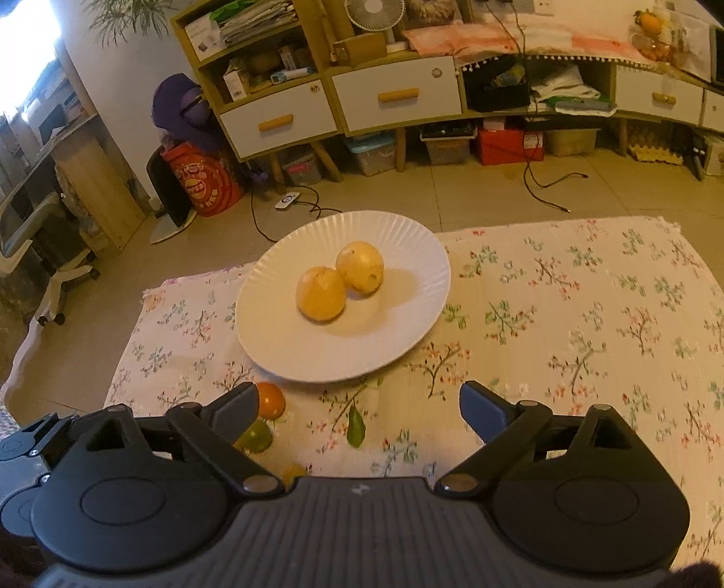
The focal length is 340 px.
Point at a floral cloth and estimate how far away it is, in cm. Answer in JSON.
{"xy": [571, 315], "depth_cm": 26.2}
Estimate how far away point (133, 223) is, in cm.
149.4
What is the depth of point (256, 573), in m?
0.033
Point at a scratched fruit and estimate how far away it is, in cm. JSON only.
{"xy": [272, 403], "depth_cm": 27.6}
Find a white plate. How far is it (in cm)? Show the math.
Location: (375, 329)
Edge pixels: (237, 333), (448, 259)
Apparent size = √((448 - 237)² + (333 - 259)²) = 224 px
Actual size ≈ 20.7 cm
Depth = focal length · actual size / apparent size = 340 · 20.7 / 224 = 31.4 cm
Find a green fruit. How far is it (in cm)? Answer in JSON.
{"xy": [257, 438], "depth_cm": 25.8}
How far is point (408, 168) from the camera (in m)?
1.089
